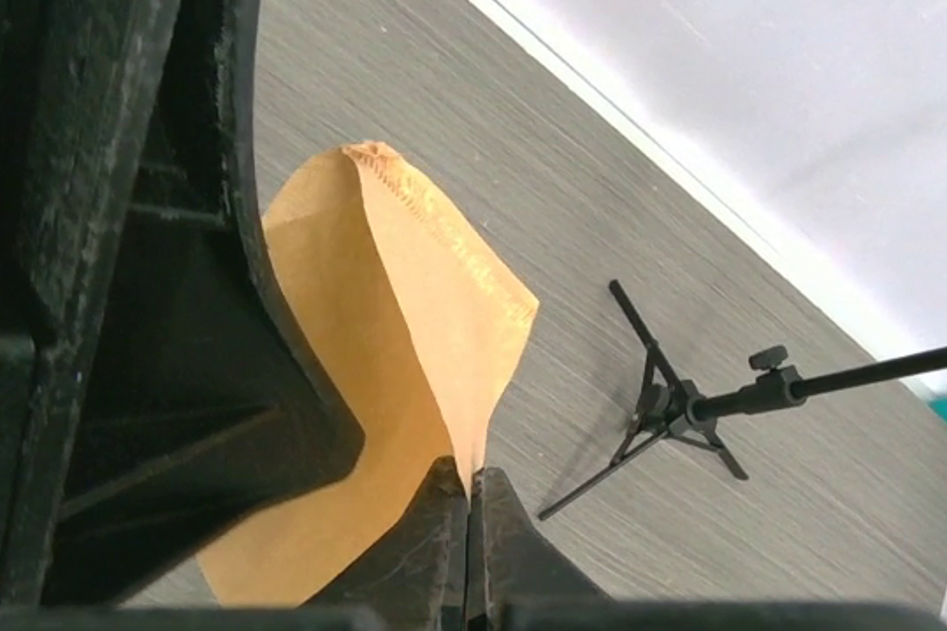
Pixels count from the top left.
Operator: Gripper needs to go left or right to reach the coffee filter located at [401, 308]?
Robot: Left, no doubt.
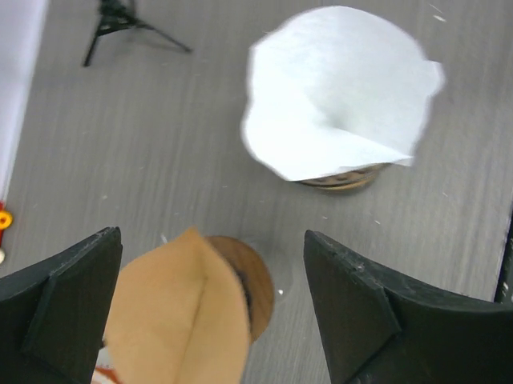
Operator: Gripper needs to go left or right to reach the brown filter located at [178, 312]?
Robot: Left, no doubt.
